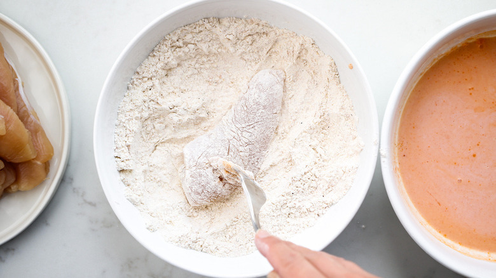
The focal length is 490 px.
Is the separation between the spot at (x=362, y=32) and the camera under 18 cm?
no
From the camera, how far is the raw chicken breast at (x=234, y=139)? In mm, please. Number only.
400
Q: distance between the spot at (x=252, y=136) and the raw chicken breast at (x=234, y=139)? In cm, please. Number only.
1.5
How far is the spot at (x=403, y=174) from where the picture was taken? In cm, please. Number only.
38.7
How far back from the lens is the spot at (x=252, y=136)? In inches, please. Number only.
15.7
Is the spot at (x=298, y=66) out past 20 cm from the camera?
yes
